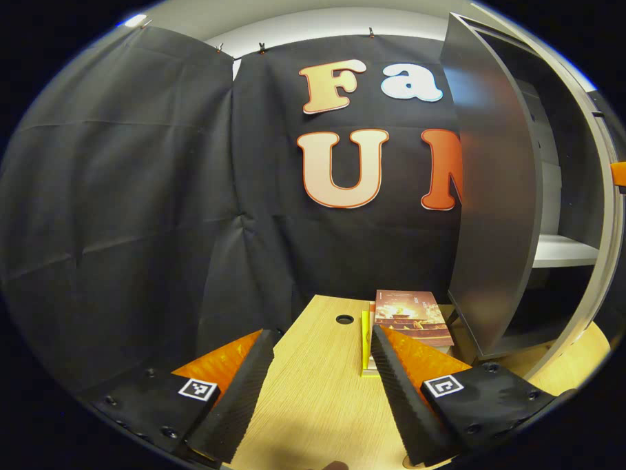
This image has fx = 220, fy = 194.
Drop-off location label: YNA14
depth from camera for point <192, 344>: Somewhere near 610 mm.
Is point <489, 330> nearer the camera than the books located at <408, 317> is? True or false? true
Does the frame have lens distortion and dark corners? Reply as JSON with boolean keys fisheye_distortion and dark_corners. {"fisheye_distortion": true, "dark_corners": true}
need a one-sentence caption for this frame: A fisheye view past two gripper fingers shows a light wood surface in front of a black curtain with big letters on it.
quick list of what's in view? gripper fingers, wood tabletop, stacked books, black curtain, large letters, dark open cabinet
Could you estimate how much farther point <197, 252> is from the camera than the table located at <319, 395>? Estimated 321 mm.
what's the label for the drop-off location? The drop-off location label is YNA14.
